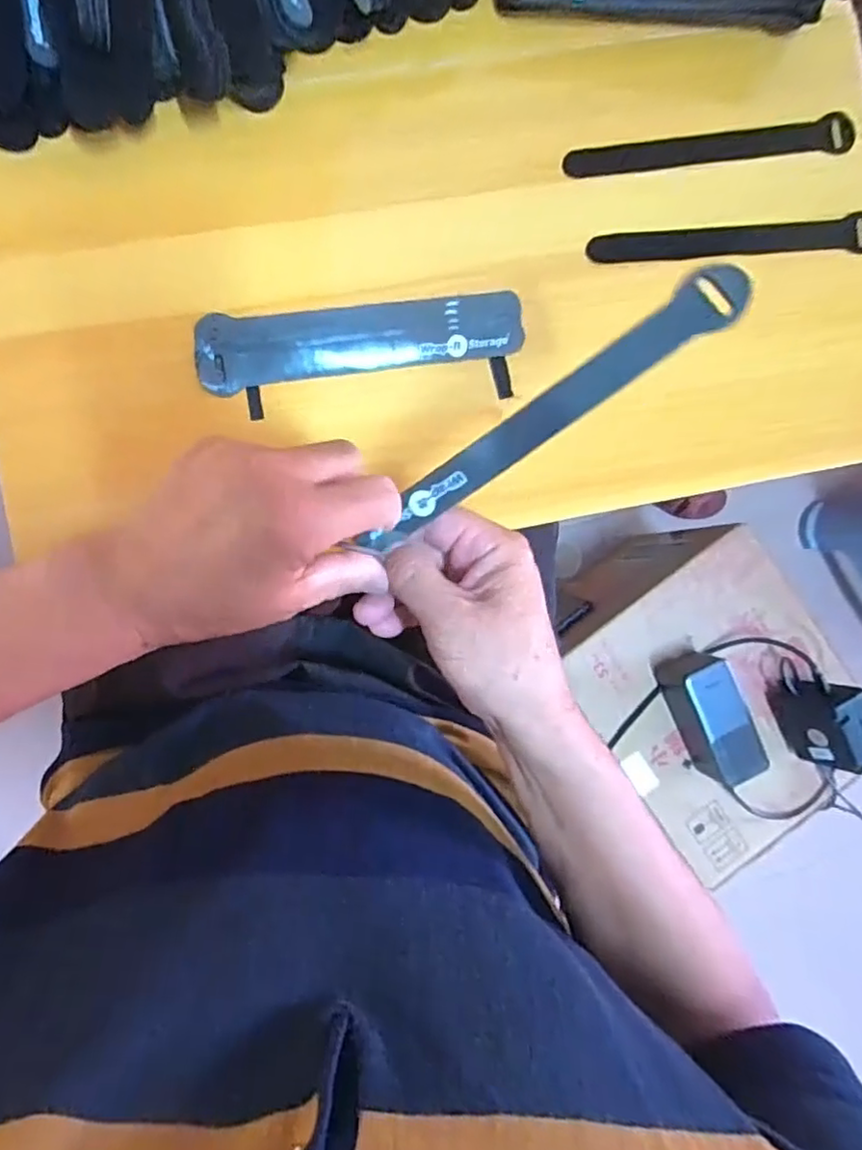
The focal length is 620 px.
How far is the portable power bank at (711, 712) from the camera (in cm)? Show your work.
Opposite edges: (681, 650), (741, 784)
Real span ≈ 15.6 cm
Span in the image = √((741 - 681)² + (784 - 650)²) = 147 px
Depth = focal length × real span / span in the image = 620 × 15.6 / 147 = 65.8 cm
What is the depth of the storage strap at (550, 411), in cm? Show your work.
Opposite edges: (355, 541), (750, 277)
Real span ≈ 22.3 cm
Span in the image = √((750 - 355)² + (541 - 277)²) = 475 px
Depth = focal length × real span / span in the image = 620 × 22.3 / 475 = 29.1 cm
